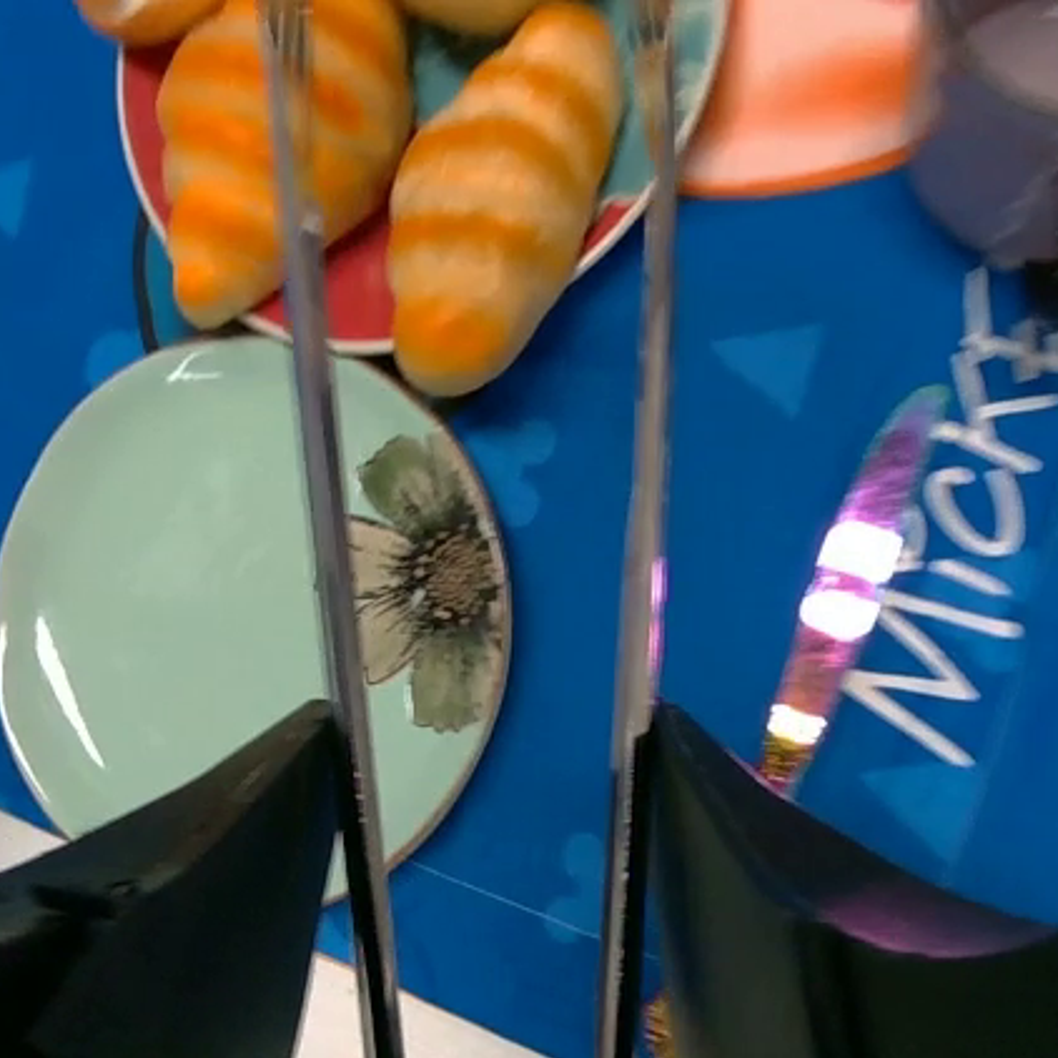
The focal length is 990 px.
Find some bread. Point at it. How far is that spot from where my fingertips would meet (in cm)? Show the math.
Where the fingertips would meet: pixel (493, 726), depth ≈ 14.9 cm
Bread: pixel (497, 189), depth ≈ 27.7 cm
Forward = object depth − fingertip depth = 27.7 − 14.9 = 12.8 cm
Right of the fingertips ≈ -0.4 cm
Down from the fingertips ≈ -13.8 cm
Distance = √(forward² + right² + down²) = √(12.8² + (-0.4)² + (-13.8)²) = 18.8 cm
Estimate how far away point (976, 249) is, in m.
0.295
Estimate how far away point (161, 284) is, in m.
0.367
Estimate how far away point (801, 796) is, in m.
0.302
